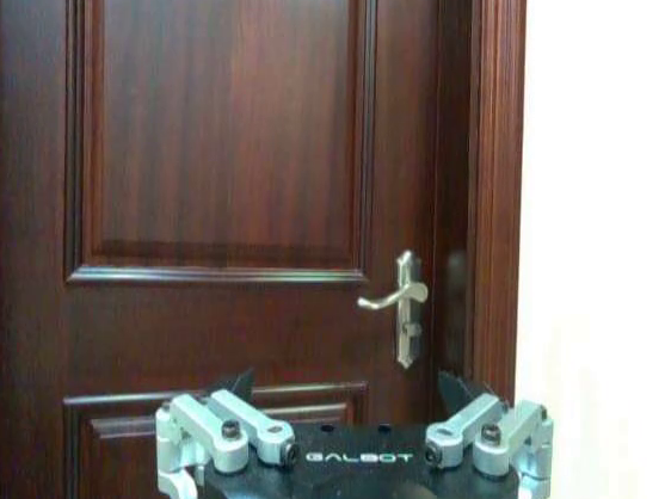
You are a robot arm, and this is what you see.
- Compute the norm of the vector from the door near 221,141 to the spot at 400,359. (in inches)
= 15.1
